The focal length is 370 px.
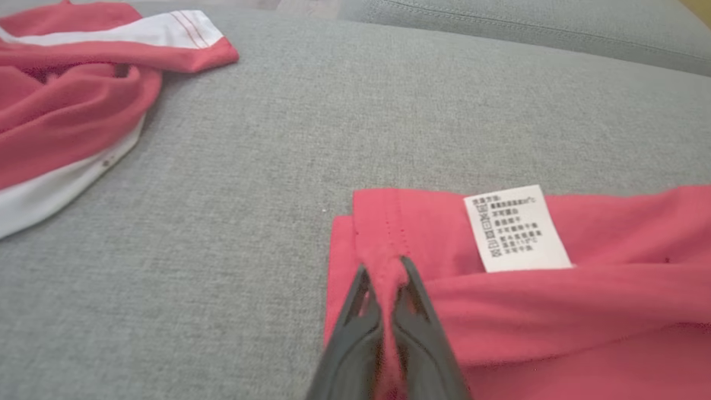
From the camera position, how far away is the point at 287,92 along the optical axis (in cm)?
21.1

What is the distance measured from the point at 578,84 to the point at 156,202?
25.9cm

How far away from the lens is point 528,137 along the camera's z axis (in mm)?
192

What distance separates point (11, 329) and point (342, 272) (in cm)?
10.3

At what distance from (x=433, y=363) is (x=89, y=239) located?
13.1 centimetres

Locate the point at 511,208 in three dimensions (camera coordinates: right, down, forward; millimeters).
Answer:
(51, 3, 119)

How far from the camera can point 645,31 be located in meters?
0.462

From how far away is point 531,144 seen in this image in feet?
0.614

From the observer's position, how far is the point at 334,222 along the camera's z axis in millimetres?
143

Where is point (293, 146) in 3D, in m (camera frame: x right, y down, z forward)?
(-0.028, -0.024, 0.177)

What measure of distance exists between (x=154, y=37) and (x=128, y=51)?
0.110 ft

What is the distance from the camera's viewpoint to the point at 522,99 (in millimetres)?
221

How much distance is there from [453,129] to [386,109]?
37mm

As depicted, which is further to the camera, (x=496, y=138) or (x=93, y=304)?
(x=496, y=138)

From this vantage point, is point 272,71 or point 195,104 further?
point 272,71

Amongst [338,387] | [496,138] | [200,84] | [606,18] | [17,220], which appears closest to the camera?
[338,387]

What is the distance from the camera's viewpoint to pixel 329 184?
0.160 meters

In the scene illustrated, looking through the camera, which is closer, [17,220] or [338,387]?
[338,387]

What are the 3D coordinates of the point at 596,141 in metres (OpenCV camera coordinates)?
(0.129, -0.032, 0.192)

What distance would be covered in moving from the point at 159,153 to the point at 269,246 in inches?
2.90

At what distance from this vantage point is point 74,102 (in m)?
0.151

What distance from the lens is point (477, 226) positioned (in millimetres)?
118

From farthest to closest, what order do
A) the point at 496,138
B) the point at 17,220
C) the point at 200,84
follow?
the point at 200,84
the point at 496,138
the point at 17,220
